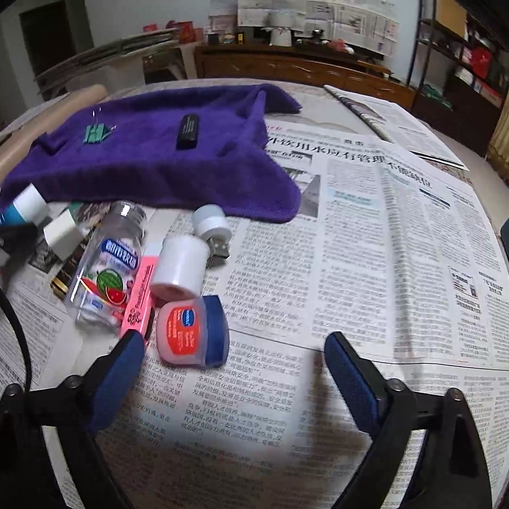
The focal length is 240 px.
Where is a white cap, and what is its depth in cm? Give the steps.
Location: (210, 223)
Edge pixels: (193, 228), (227, 221)
Size in pixels = sqrt((227 - 193)**2 + (228 - 221)**2) = 35 px
Real size ~ 2.1 cm
Depth = focal length * real size / size in pixels = 240 * 2.1 / 35 = 14.4 cm
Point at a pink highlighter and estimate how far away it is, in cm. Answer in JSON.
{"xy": [138, 311], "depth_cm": 12.5}
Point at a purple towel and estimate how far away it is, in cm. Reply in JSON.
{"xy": [138, 165], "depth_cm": 16.4}
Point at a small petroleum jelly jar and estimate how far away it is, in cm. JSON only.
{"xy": [190, 329], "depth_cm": 11.1}
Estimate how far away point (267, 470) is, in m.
0.088
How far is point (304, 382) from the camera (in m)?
0.113
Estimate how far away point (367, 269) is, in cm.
14.7
